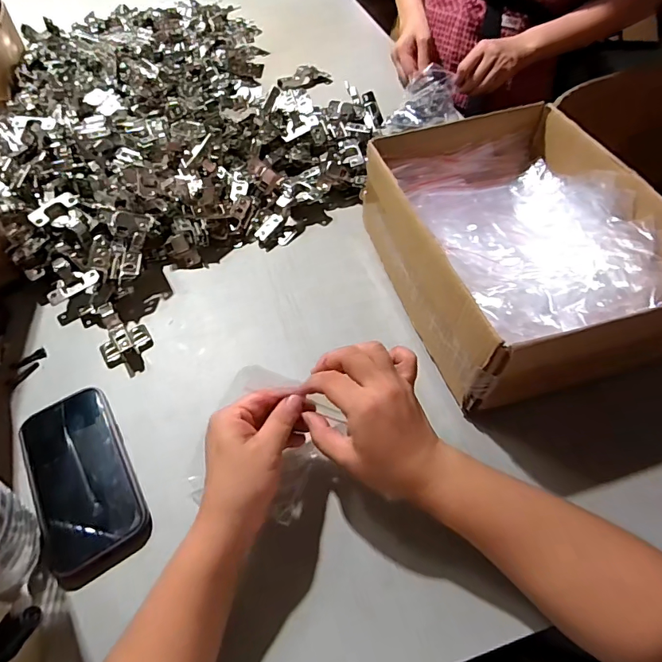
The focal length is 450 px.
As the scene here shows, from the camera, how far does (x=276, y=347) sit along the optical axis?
51.3 centimetres

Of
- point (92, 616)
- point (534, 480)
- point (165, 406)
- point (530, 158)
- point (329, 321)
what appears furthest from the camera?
point (530, 158)

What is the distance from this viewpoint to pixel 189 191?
58.2 cm

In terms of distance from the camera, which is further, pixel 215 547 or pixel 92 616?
pixel 92 616

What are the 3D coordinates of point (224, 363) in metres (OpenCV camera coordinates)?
(-0.119, 0.033, 0.500)

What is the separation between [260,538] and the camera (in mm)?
399

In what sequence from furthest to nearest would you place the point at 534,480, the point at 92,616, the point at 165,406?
the point at 165,406 > the point at 534,480 > the point at 92,616

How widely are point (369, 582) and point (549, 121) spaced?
0.566 m

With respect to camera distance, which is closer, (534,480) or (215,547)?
(215,547)

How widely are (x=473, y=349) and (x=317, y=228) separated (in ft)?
1.014

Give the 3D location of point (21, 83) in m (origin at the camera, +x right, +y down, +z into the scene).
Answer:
(-0.586, -0.471, 0.796)

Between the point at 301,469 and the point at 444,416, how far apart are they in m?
0.155

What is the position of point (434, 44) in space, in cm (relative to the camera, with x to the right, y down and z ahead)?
(20.8, -57.9, 85.1)

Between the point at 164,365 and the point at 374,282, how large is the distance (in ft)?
0.882

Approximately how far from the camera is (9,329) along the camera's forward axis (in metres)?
0.528

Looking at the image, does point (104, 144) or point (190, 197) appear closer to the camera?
point (190, 197)

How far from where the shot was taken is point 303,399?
0.400 m

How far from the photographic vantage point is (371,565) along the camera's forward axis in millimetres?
399

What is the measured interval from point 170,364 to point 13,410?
0.538ft

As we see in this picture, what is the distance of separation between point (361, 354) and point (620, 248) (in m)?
0.326

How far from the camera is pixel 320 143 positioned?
665 mm

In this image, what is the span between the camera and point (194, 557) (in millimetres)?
329

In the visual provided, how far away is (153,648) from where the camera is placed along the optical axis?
308 mm
